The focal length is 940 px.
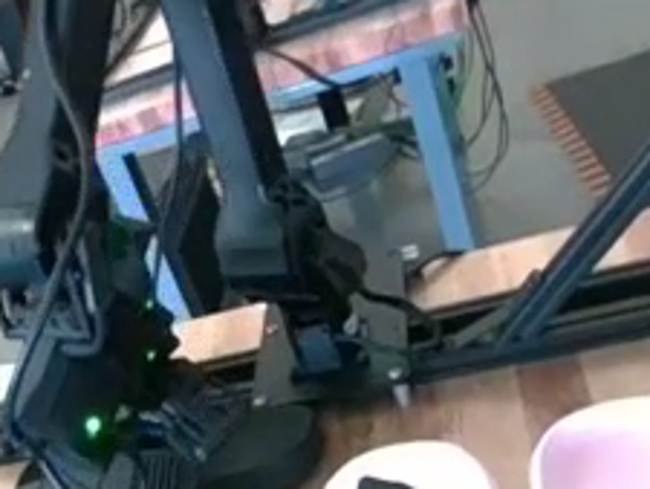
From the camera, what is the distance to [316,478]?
27.56 inches

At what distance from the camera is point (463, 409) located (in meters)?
0.735

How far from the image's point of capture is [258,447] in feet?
2.319

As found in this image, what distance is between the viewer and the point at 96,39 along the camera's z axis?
534 mm

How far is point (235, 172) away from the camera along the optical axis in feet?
2.193

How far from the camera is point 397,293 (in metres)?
0.810

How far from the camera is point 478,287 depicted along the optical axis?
2.701ft

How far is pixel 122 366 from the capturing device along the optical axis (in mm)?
556
